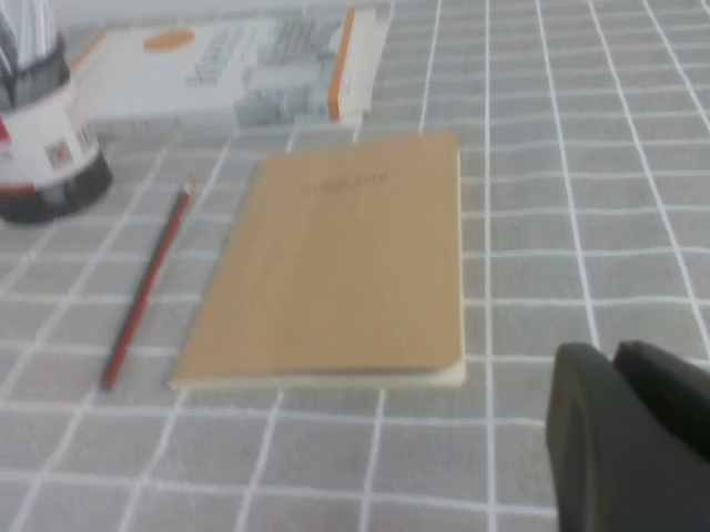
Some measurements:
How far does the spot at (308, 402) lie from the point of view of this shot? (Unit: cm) 30.7 cm
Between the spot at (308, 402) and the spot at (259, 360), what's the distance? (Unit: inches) 1.4 in
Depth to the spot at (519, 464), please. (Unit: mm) 266 mm
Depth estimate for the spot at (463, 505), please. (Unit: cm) 25.6 cm
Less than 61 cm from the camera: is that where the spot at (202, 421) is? yes
